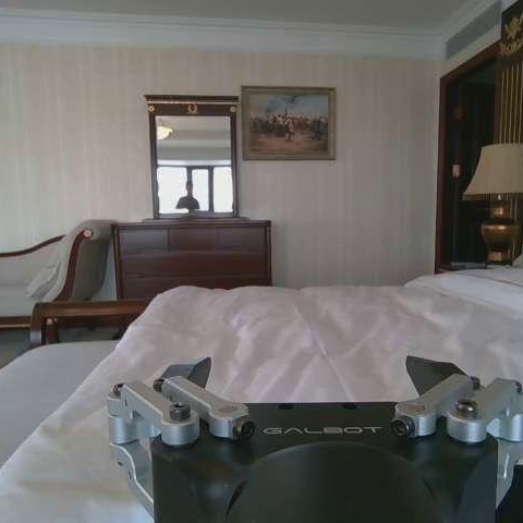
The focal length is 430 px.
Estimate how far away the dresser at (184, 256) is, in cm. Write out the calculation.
Physical size ≈ 113.8 cm
Edges: (114, 261), (269, 251)
Apparent size = √((269 − 114)² + (261 − 251)²) = 155 px
Distance from the camera = focal length × physical size ÷ apparent size = 430 × 113.8 ÷ 155 = 315.7 cm
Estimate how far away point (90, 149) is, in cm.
347.8
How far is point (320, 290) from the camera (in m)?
1.678
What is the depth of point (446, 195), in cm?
377.0
